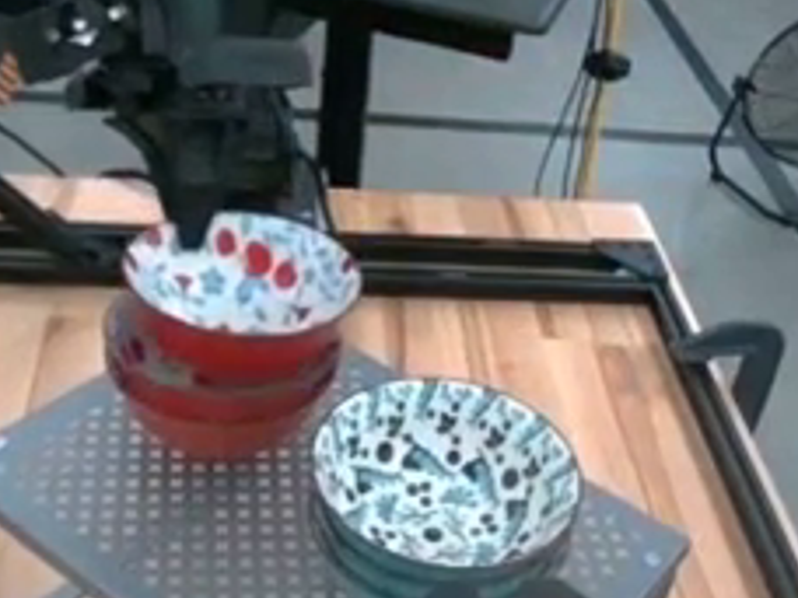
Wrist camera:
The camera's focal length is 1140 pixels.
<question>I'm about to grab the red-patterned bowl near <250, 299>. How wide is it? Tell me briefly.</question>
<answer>Somewhere near 4.3 in.</answer>
